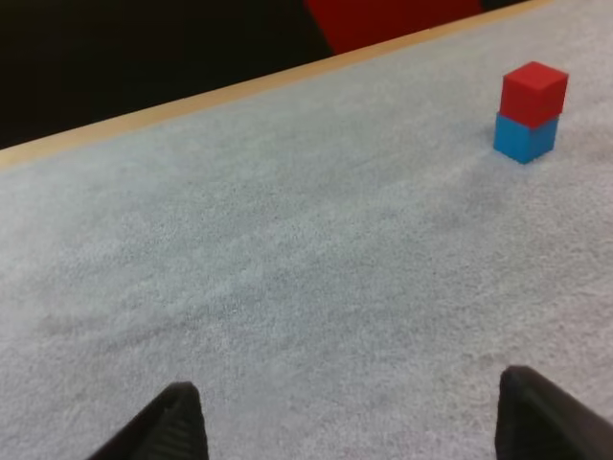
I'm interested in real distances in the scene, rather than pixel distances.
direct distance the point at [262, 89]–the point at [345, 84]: 10.3 cm
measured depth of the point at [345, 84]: 70.7 cm
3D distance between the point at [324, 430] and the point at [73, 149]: 46.8 cm
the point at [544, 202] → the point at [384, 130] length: 19.0 cm
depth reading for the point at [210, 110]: 70.0 cm
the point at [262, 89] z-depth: 72.5 cm
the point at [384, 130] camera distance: 62.2 cm
